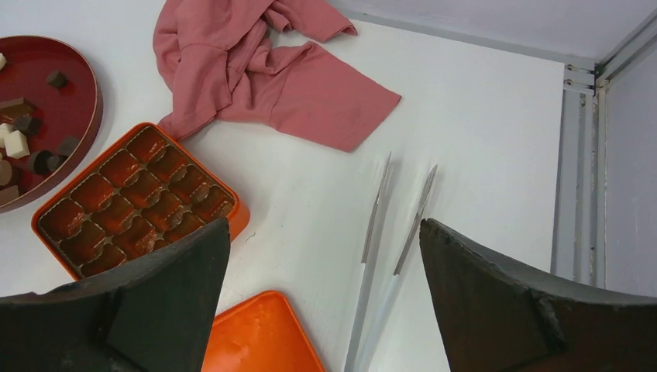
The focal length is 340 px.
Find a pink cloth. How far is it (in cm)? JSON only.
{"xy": [286, 87], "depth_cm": 50.1}
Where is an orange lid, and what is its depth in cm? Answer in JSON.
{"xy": [259, 341], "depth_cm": 37.8}
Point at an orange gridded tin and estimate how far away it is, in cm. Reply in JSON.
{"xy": [144, 195], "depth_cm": 42.2}
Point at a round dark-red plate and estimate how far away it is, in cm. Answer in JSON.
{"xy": [69, 106], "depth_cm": 50.4}
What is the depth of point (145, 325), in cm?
8.0
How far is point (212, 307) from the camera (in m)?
0.126
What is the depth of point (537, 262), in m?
0.404
